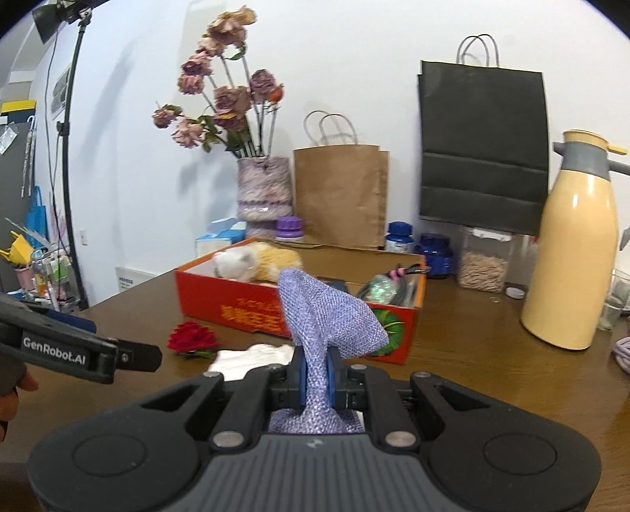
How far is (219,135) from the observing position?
0.629 m

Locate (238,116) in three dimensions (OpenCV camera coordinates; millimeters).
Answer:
(-154, -333, 499)

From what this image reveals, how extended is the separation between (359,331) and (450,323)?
0.932 ft

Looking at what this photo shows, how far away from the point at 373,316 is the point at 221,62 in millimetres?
867

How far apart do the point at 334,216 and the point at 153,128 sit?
76.9 cm

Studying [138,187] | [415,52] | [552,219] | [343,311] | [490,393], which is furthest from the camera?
[138,187]

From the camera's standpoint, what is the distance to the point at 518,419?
0.054 metres

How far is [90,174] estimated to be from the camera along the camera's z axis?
3.432 ft

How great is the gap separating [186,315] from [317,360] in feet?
1.127

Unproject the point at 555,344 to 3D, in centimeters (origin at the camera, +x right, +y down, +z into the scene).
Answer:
(34.0, 8.6, 30.5)

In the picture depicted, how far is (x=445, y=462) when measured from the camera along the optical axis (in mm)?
45

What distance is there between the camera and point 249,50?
60.2 centimetres

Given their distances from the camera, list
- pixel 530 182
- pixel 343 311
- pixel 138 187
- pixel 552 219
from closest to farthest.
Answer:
1. pixel 343 311
2. pixel 552 219
3. pixel 530 182
4. pixel 138 187

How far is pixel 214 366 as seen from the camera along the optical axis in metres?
0.278

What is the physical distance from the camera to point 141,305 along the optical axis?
0.430m

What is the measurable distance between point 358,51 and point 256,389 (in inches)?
28.82

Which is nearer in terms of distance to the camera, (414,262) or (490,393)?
(490,393)

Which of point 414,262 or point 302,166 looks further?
point 302,166

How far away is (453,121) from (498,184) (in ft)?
0.462

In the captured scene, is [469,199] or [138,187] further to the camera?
[138,187]

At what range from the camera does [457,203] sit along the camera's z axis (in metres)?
0.468

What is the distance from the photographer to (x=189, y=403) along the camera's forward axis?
2.65 inches

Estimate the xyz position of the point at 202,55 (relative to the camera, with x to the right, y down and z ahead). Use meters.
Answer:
(-0.225, -0.453, 0.413)
